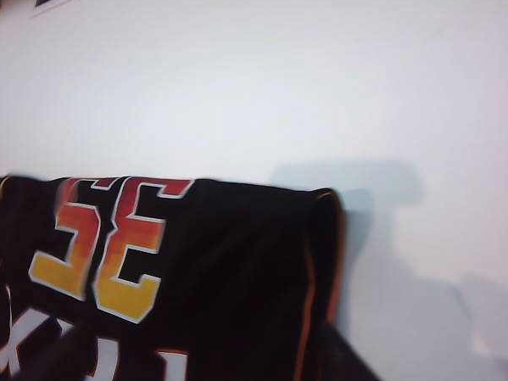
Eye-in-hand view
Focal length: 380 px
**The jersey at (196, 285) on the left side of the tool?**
Yes

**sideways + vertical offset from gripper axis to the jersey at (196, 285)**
It's 0.9 inches to the left and 3.8 inches down in the gripper's frame.

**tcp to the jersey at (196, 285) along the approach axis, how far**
Still 4.4 inches.

